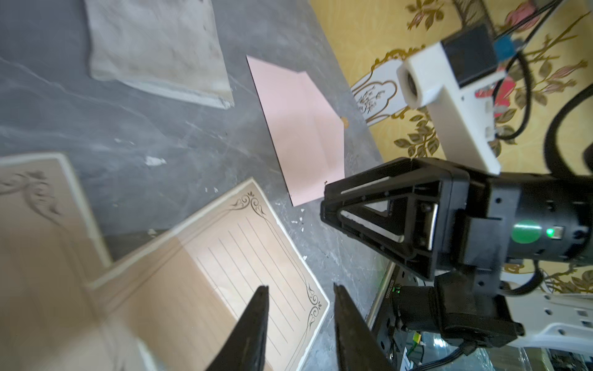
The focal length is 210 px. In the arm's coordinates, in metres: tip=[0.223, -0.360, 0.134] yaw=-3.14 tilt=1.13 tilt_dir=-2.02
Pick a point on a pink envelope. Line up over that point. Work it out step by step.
Pink envelope: pixel (305, 126)
Where the gripper would land: (200, 296)
Gap right in the image ~ 0.122 m
Gap up in the image ~ 0.242 m
Image right, in the arm's axes = (cos(yaw), sin(yaw)) = (cos(-3.14), sin(-3.14)) = (-1.000, -0.002)
Image up, in the arm's axes = (-sin(yaw), cos(yaw)) = (0.002, -1.000)
Move = gap right * image right + gap up * image up = 0.122 * (-1.000, -0.002) + 0.242 * (0.002, -1.000) = (-0.122, -0.242) m
Goal = tip + move = (0.223, -0.360) + (-0.122, -0.242) = (0.101, -0.602) m
Distance to move = sqrt((-0.122)**2 + (-0.242)**2) = 0.271 m
Already lined up (within 0.02 m)? 0.271 >= 0.02, so no
